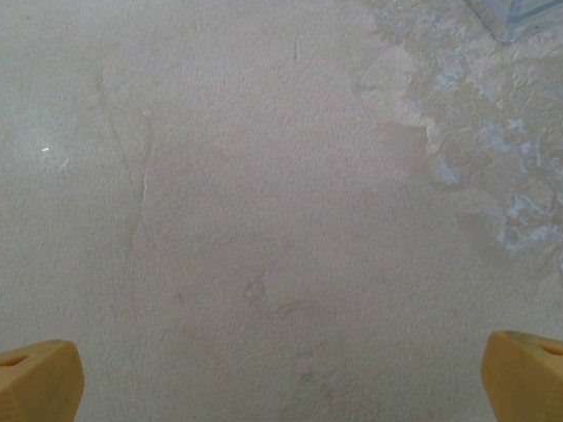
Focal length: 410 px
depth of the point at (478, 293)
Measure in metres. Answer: Roughly 0.143 m.
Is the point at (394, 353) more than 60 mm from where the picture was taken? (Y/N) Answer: Y
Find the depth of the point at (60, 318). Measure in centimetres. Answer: Somewhere near 15.0 cm.
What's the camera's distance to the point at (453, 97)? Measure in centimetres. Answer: Around 16.2 cm.
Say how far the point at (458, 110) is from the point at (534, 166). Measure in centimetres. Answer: About 3.5 cm apart.
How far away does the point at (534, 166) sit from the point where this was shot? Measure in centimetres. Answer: Maybe 15.3 cm.
